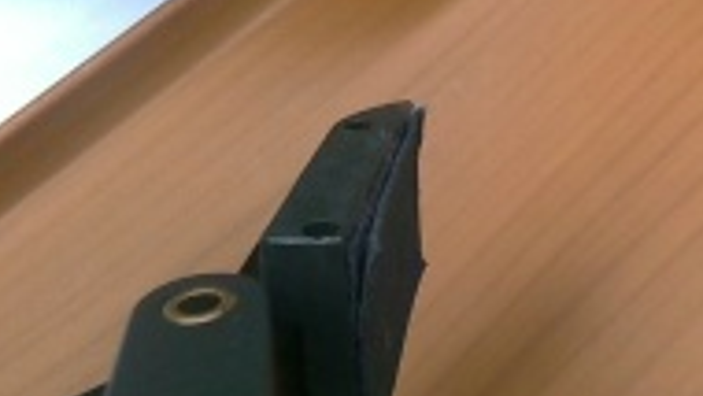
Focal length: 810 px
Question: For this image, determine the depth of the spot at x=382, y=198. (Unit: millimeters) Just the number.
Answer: 83

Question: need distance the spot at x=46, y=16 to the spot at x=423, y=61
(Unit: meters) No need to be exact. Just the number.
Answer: 0.08

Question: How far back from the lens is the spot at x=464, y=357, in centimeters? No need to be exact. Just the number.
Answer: 15

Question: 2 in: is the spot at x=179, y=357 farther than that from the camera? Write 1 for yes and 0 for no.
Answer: 1

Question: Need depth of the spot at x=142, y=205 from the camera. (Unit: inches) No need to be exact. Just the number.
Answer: 6

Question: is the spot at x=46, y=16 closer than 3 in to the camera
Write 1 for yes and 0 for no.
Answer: 0

